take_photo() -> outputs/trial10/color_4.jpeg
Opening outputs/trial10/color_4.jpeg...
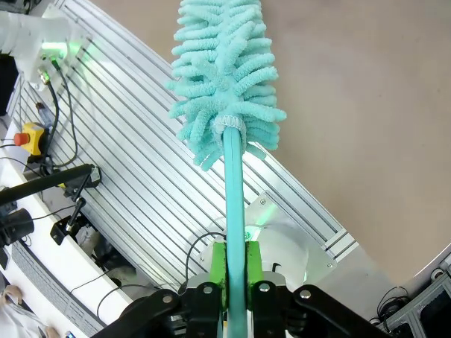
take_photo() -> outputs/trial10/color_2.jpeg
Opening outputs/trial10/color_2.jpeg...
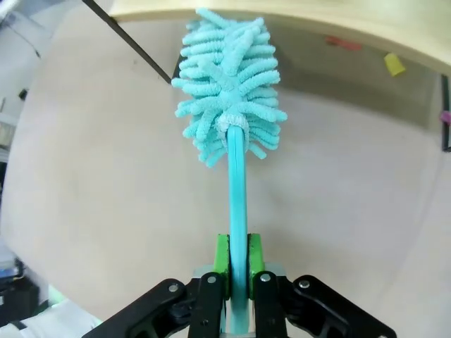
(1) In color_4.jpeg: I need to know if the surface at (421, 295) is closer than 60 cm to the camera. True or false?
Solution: False
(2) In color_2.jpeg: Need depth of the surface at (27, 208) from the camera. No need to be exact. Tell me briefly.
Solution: Looks like 48 cm.
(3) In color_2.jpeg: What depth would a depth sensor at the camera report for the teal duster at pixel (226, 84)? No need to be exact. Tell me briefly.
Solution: Looks like 14 cm.
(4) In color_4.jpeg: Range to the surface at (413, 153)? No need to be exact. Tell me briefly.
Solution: Maybe 33 cm.
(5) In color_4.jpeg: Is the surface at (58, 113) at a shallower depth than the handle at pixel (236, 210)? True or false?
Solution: False
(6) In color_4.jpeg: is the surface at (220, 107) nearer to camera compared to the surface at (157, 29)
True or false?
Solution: True
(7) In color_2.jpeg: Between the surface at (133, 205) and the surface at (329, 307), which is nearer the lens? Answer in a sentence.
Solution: The surface at (329, 307) is the nearer one.
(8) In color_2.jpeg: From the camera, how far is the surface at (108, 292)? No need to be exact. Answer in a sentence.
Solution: The depth is 37 cm.
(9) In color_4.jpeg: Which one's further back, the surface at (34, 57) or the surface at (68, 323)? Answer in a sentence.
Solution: I think the surface at (68, 323).
